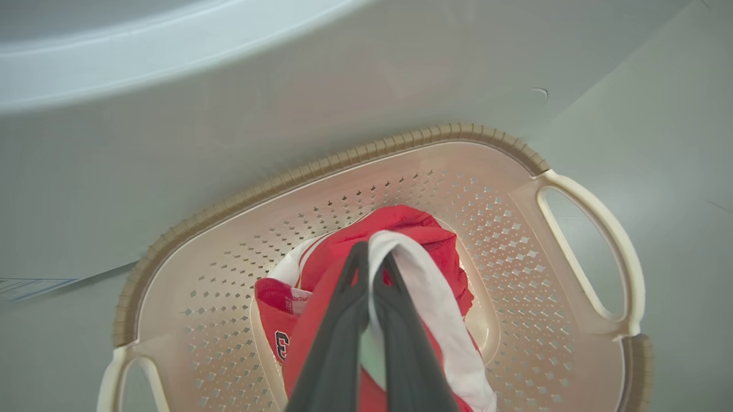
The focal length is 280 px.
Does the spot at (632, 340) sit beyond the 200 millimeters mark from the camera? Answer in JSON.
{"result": false}
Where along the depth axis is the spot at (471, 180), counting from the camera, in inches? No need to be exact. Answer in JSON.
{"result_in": 7}
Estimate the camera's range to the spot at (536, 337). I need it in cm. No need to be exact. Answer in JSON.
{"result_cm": 17}
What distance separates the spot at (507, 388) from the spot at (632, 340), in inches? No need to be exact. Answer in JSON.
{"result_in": 3}
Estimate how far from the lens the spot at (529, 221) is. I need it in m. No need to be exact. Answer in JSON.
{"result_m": 0.16}
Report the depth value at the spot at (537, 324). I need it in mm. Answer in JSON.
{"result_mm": 168}
